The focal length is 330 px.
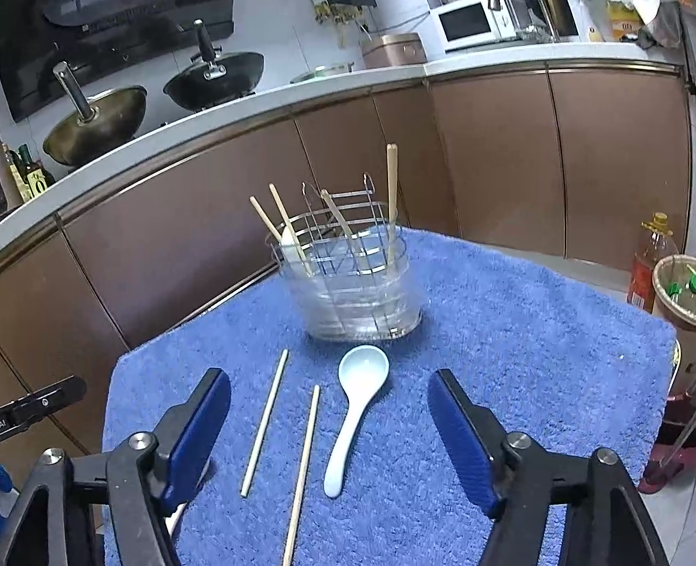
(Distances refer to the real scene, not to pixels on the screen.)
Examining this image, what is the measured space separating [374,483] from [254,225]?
604mm

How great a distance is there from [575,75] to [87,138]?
50.64 inches

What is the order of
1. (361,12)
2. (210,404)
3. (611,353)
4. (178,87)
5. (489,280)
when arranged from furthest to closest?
1. (361,12)
2. (178,87)
3. (489,280)
4. (611,353)
5. (210,404)

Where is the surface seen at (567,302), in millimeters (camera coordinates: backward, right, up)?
(-317, 249, -21)

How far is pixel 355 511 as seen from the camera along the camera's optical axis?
0.672 ft

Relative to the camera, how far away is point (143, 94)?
2.126 feet

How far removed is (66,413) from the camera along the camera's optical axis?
1.539 ft

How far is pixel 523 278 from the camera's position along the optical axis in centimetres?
37.7

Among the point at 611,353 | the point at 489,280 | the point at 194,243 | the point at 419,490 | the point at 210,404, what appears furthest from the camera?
the point at 194,243

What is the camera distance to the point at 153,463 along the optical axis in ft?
0.20

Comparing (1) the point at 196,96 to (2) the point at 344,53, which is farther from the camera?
(2) the point at 344,53

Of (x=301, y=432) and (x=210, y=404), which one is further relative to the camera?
(x=301, y=432)

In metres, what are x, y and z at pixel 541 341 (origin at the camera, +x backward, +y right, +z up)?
(-0.291, 0.195, -0.058)

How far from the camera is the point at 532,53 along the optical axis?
26.97 inches

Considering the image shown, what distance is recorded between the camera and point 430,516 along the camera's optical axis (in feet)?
0.61

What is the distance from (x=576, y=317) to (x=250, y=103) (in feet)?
2.30

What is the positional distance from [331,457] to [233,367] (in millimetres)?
205

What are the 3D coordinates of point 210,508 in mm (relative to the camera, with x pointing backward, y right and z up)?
(-223, -117, -197)

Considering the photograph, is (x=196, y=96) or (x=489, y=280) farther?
(x=196, y=96)

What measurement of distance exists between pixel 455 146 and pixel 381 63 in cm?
60.6

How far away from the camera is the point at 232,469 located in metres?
0.26

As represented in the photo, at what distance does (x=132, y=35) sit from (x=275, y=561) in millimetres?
1333

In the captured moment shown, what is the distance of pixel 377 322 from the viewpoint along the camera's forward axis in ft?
1.13
